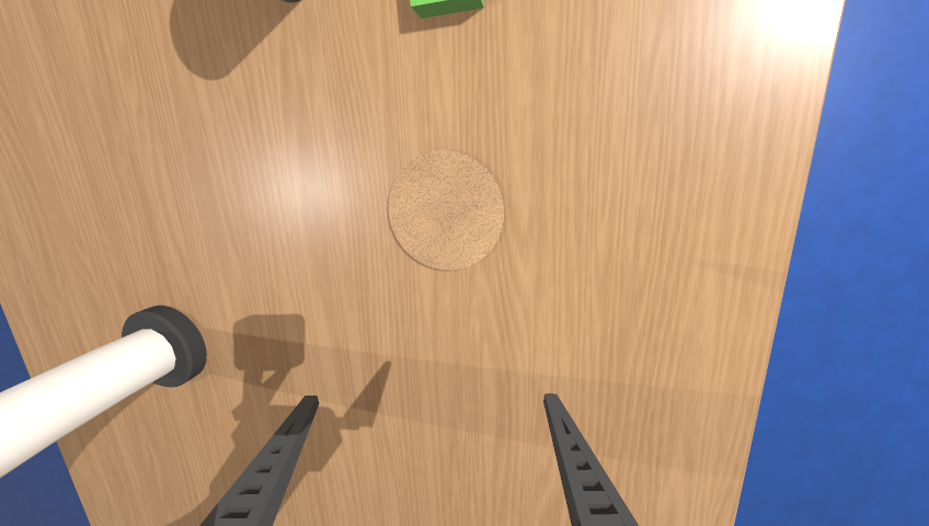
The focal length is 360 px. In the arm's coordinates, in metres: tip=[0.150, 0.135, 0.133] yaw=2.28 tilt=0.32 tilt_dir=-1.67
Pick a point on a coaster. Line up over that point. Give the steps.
Coaster: pixel (446, 209)
Spot straight below the gripper: (498, 260)
Offset right in the picture ≈ -0.042 m
Offset up in the picture ≈ 0.040 m
Picture right, in the arm's axes = (cos(yaw), sin(yaw)) = (cos(2.28), sin(2.28)) = (-0.651, 0.759)
Picture up, in the arm's axes = (-sin(yaw), cos(yaw)) = (-0.759, -0.651)
Move = offset right · picture right + offset up · picture up = -0.042 · (-0.651, 0.759) + 0.040 · (-0.759, -0.651) = (-0.003, -0.058) m
New position = tip + move = (0.150, 0.135) + (-0.003, -0.058) = (0.147, 0.077) m
Distance to move = √((-0.003)² + (-0.058)²) = 0.058 m
Already lined up (within 0.02 m)? 0.058 ≥ 0.02, so no
